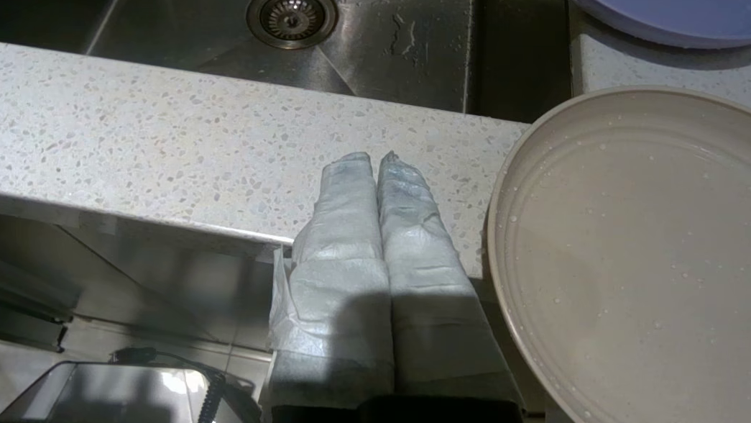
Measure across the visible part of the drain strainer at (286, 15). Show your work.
Physical span: about 11.8 cm
Opposite edges: (247, 15), (336, 15)
Span in the image = 336 - 247 = 89 px
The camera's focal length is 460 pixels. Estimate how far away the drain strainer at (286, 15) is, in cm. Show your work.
Distance = focal length * physical span / span in the image = 460 * 11.8 / 89 = 61.0 cm
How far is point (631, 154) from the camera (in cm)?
27.6
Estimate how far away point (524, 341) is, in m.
0.21
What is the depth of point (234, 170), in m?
0.26
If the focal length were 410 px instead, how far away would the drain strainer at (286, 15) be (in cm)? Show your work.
Distance = focal length * physical span / span in the image = 410 * 11.8 / 89 = 54.4 cm
